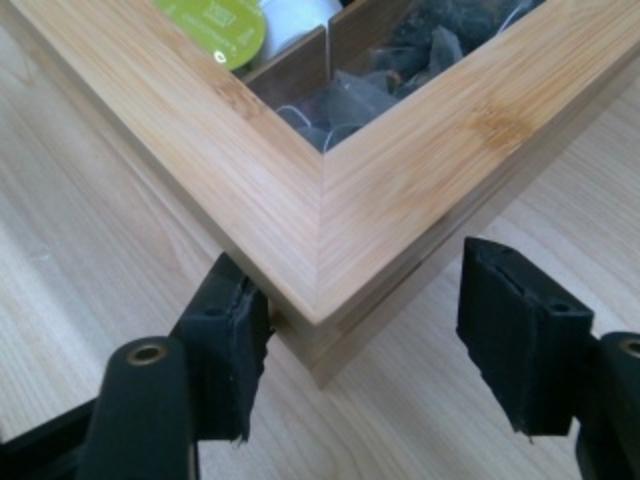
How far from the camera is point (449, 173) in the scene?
0.270 ft

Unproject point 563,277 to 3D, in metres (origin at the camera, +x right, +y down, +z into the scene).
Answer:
(0.106, 0.016, 0.187)

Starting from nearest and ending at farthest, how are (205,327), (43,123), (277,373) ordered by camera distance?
(205,327) < (277,373) < (43,123)

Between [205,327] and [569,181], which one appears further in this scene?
[569,181]

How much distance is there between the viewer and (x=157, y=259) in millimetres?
194

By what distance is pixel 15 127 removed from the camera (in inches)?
8.84

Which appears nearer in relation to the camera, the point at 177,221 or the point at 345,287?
the point at 345,287

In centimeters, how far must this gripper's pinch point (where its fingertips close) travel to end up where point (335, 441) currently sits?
8.7

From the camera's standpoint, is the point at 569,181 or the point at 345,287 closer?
the point at 345,287

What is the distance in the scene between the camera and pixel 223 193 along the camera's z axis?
0.258ft

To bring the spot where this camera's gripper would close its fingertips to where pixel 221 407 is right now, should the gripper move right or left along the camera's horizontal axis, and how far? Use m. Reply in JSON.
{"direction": "left", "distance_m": 0.027}

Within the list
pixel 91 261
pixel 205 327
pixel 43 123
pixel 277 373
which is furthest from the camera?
pixel 43 123

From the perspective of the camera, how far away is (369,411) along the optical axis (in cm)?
16.8

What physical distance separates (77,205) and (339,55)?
0.461ft

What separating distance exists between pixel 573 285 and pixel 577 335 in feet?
0.44

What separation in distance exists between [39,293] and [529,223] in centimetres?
22.0

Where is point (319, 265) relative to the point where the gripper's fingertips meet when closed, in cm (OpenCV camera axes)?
(-1.1, -0.2, -3.8)

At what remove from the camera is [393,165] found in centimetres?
8.3

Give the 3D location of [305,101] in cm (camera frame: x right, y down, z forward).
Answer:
(-0.5, -4.9, 15.5)

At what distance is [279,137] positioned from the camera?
8.4 centimetres

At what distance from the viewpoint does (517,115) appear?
88 millimetres

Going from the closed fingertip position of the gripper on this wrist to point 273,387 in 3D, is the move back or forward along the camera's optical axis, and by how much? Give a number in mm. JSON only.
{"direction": "forward", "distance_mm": 60}

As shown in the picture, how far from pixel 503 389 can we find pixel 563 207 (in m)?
0.15

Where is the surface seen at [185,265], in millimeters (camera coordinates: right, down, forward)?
(-59, 11, 193)

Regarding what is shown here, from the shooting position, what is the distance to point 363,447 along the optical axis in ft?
0.53

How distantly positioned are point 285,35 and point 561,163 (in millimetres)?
143

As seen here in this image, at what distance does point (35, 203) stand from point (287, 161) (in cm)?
18.0
